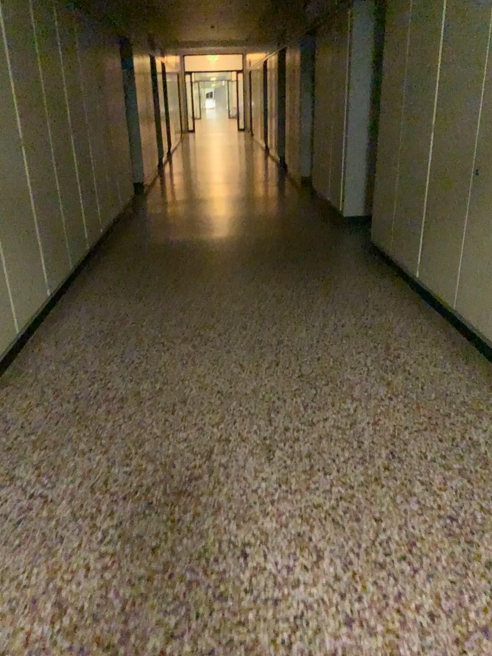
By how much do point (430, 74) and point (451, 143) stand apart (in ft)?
1.80

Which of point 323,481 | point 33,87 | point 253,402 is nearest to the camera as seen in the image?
point 323,481

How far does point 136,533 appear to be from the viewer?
1876 mm

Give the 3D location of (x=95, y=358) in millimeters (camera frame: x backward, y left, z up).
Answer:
(-3158, 870, -220)

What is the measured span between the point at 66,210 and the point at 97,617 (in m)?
3.27

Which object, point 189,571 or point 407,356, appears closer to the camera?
point 189,571

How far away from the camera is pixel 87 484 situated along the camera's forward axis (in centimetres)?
212

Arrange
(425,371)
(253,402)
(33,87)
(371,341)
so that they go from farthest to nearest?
(33,87)
(371,341)
(425,371)
(253,402)

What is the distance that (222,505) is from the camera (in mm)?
1996

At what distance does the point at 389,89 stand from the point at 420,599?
3777 mm

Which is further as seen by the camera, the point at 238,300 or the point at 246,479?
the point at 238,300

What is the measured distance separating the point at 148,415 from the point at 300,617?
1.27 m

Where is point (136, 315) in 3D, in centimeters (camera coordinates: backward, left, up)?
(-377, 76, 4)

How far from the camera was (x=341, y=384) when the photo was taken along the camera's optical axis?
2.80m

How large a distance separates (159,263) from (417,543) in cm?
361

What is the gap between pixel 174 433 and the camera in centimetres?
245

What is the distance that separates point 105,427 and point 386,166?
3112 mm

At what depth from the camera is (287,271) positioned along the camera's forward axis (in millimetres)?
4586

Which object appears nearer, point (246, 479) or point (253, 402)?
point (246, 479)

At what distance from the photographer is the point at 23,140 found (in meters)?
3.30

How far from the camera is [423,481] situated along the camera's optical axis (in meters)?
2.07

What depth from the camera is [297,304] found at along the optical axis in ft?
12.7

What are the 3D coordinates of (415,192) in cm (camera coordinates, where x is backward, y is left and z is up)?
(-377, -118, 89)
